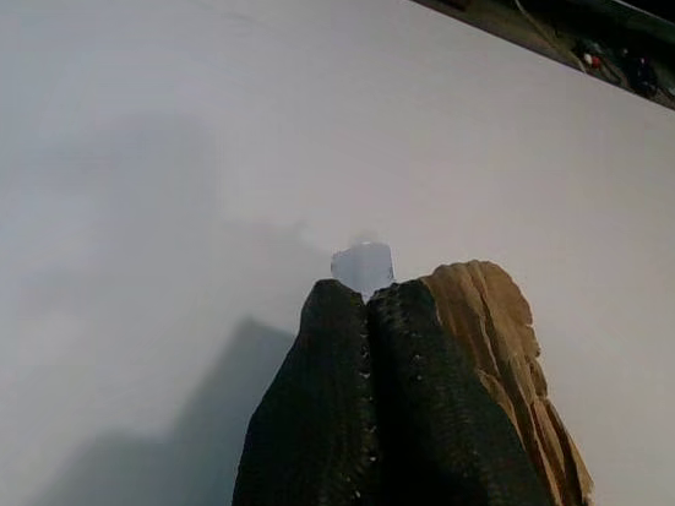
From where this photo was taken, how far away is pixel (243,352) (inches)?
6.8 inches.
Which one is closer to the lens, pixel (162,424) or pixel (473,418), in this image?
Pixel (473,418).
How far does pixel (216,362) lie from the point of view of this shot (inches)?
6.5 inches.
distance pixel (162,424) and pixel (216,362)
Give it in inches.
1.1 inches.
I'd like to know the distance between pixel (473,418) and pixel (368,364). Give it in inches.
0.6 inches.
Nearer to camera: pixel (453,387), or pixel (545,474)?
Pixel (453,387).
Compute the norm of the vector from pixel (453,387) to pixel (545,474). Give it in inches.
1.8 inches.
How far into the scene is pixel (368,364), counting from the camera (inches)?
2.7 inches.
